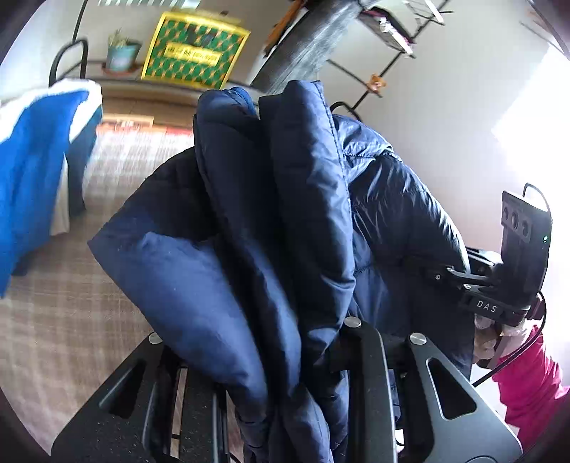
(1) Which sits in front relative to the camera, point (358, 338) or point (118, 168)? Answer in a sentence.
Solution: When point (358, 338) and point (118, 168) are compared by distance to the camera, the closer is point (358, 338).
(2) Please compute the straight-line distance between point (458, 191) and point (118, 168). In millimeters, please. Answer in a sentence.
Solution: The 3D distance between point (458, 191) and point (118, 168) comes to 1406 mm.
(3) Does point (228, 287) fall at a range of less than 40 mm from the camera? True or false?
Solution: false
